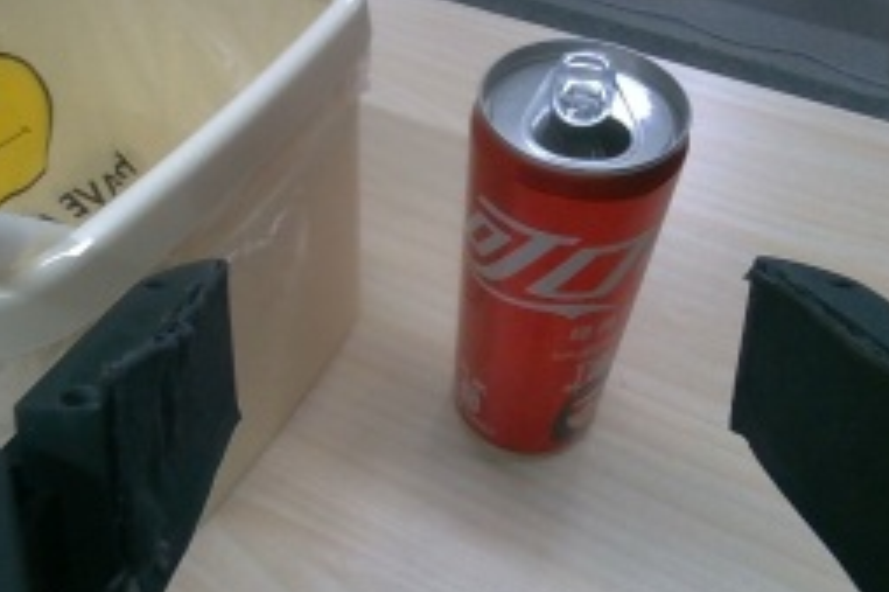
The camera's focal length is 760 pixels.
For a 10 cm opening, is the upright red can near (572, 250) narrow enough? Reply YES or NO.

YES

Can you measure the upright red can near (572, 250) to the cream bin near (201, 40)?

About 17.0 cm.

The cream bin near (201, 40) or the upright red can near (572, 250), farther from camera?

The cream bin is further.

